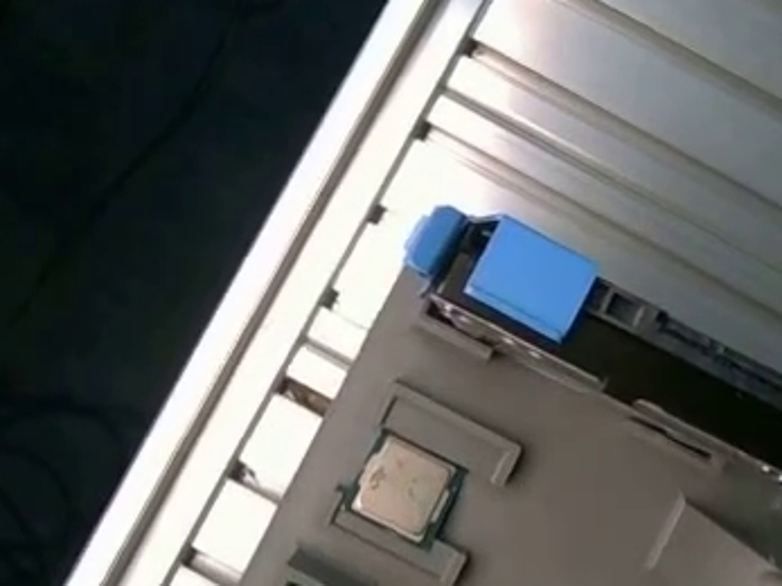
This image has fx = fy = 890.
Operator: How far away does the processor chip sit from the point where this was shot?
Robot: 34.7 cm
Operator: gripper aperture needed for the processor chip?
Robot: 3.5 cm
